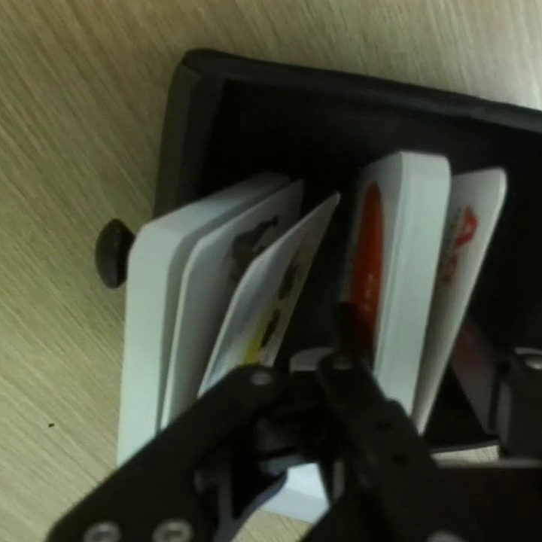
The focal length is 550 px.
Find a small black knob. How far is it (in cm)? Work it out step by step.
Position in the image: (117, 238)
Endpoints: (105, 285), (119, 220)
Size in pixels = sqrt((119 - 105)**2 + (285 - 220)**2) = 66 px
True size ~ 2.7 cm
Depth = focal length * true size / size in pixels = 550 * 2.7 / 66 = 22.5 cm
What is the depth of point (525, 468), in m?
0.096
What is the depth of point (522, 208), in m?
0.265
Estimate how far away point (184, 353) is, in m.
0.139
